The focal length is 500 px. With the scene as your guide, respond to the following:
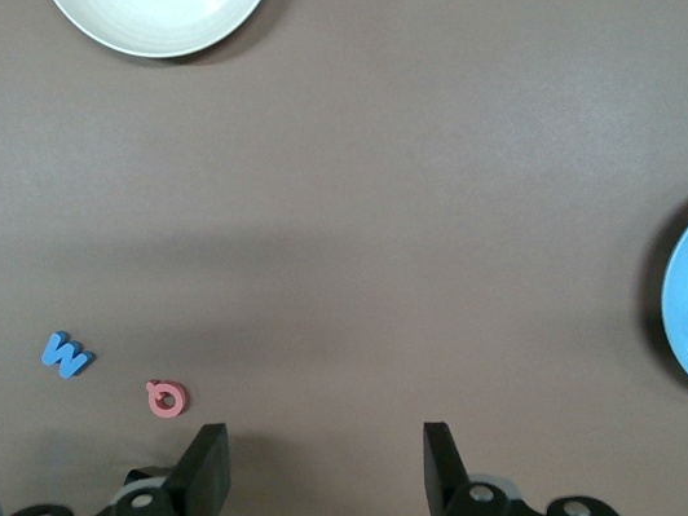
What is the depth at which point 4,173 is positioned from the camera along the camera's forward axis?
44.4 cm

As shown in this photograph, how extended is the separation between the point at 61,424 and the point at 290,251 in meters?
0.276

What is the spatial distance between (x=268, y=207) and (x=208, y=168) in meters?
0.060

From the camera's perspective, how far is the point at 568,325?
417mm

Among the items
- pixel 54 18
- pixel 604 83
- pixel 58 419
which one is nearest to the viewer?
pixel 604 83

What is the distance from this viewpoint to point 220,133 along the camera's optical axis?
422 millimetres

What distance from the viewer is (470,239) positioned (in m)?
0.415

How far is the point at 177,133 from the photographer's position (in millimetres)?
425

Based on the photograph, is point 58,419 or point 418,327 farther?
point 58,419

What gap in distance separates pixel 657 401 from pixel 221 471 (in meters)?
0.412

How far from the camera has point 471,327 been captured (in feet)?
1.396

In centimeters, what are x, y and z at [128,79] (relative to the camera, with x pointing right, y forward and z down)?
(-18.0, 42.2, -15.0)

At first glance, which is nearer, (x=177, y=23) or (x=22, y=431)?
(x=177, y=23)

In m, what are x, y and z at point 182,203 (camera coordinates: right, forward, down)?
(-0.138, 0.433, -0.047)

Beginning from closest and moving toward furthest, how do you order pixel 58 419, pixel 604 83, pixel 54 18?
pixel 604 83, pixel 54 18, pixel 58 419

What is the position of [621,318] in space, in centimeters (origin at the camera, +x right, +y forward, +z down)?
(23.4, 41.2, 5.1)

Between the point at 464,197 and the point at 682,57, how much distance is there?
199 millimetres

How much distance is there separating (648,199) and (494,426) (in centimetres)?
23.0

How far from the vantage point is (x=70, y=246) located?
1.468 feet

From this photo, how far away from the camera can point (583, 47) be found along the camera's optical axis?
38.7 cm

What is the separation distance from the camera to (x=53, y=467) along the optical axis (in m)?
0.480

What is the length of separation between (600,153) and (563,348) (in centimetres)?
16.5

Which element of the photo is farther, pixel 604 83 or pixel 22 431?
pixel 22 431
